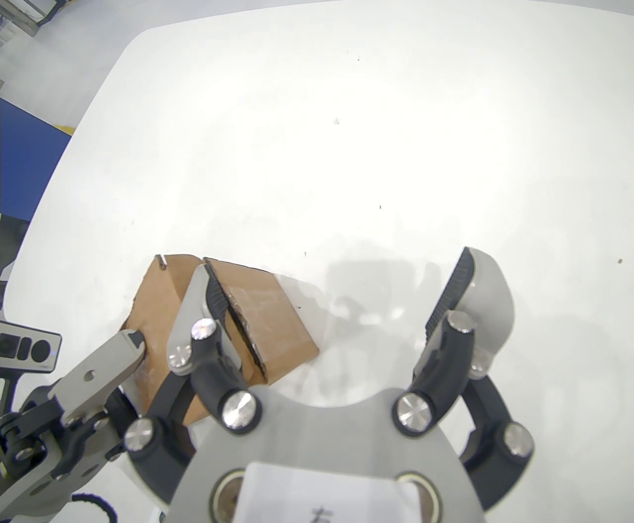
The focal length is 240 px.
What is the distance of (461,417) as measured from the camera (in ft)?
0.507

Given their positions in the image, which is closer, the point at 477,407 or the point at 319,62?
the point at 477,407

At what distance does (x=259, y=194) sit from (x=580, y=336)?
0.275 metres

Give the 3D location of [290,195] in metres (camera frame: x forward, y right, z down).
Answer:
(0.233, -0.032, -0.054)

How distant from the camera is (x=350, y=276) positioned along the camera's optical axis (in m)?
0.199

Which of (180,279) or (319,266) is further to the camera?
(319,266)

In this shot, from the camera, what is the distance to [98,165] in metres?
0.347

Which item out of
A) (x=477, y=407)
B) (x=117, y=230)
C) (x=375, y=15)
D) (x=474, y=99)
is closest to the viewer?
(x=477, y=407)

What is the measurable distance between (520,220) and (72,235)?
1.772 feet

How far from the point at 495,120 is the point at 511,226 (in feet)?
0.307

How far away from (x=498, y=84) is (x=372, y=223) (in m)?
0.164

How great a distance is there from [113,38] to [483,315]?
351.0 cm

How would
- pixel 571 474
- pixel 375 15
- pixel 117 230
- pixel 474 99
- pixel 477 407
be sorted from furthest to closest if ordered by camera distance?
pixel 117 230 > pixel 375 15 > pixel 474 99 > pixel 571 474 > pixel 477 407

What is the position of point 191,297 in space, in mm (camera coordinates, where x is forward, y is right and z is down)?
(94, -54, 19)

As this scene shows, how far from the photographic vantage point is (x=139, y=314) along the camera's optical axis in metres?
0.156

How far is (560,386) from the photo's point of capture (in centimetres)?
14.4

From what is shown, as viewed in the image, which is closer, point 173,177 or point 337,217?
point 337,217

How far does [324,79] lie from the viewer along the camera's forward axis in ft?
0.843

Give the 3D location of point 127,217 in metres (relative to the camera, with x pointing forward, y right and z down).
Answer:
(0.296, -0.258, -0.043)

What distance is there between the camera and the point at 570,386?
0.465 ft

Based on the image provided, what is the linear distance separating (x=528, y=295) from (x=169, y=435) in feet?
0.686

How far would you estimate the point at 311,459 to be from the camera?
49mm

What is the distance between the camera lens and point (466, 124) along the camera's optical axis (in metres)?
0.202
